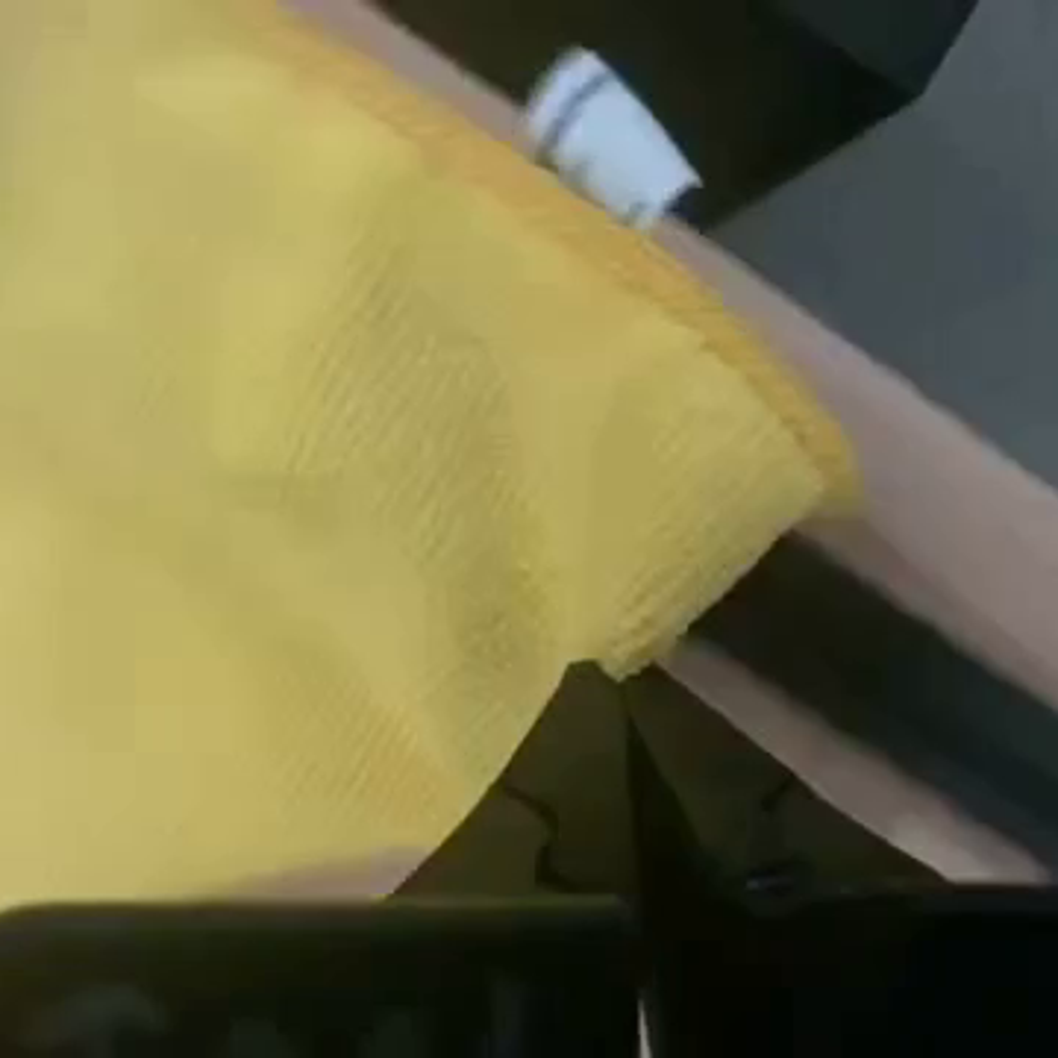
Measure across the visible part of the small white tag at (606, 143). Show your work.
Physical size ~ 1.4 cm
Opposite edges: (568, 182), (643, 107)
Size in the image = sqrt((643 - 568)**2 + (182 - 107)**2) = 106 px
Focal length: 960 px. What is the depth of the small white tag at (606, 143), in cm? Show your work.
Distance from the camera = focal length * physical size / size in the image = 960 * 1.4 / 106 = 12.7 cm
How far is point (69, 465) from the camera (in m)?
0.133
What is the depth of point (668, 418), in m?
0.114
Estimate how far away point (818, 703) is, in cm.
13.9
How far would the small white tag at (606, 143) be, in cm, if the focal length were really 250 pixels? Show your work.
Distance from the camera = focal length * physical size / size in the image = 250 * 1.4 / 106 = 3.3 cm
